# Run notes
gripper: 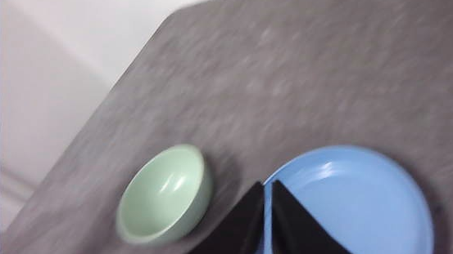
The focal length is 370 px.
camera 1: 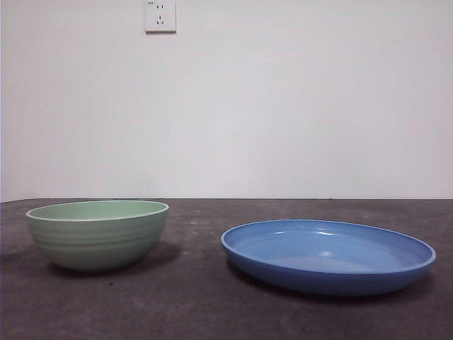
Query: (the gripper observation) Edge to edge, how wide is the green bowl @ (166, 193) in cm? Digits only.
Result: 13.5
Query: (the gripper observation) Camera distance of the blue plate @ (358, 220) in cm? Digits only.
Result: 37.3
